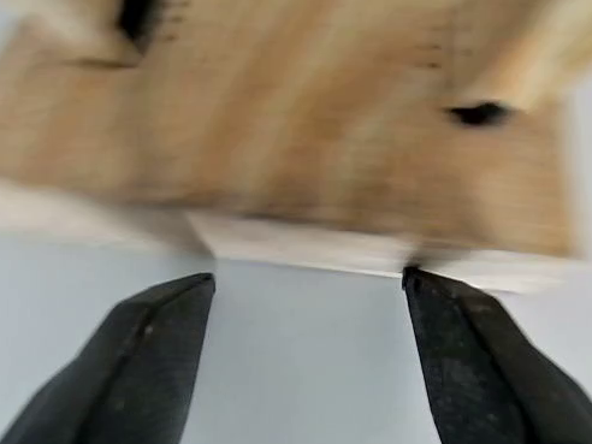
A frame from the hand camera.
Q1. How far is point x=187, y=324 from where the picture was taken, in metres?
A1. 0.079 metres.

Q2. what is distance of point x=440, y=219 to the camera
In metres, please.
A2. 0.077 metres.

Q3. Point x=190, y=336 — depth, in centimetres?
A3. 8.0 centimetres.

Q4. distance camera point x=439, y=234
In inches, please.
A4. 3.0 inches.

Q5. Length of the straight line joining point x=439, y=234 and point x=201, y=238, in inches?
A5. 2.2 inches.

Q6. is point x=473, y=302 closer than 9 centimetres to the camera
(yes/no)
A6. Yes.

